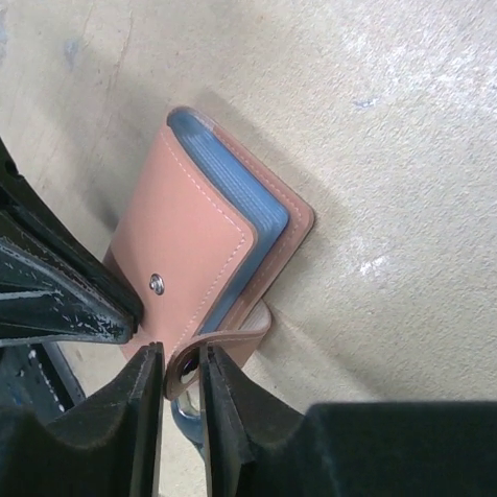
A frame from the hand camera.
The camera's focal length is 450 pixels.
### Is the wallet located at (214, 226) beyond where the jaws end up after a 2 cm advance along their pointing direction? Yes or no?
yes

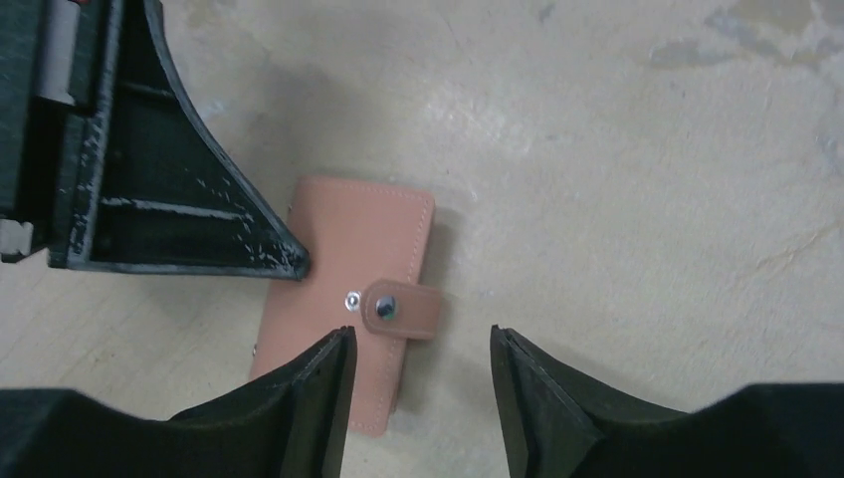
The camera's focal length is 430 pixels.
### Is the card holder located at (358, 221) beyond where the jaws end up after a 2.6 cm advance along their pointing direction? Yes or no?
yes

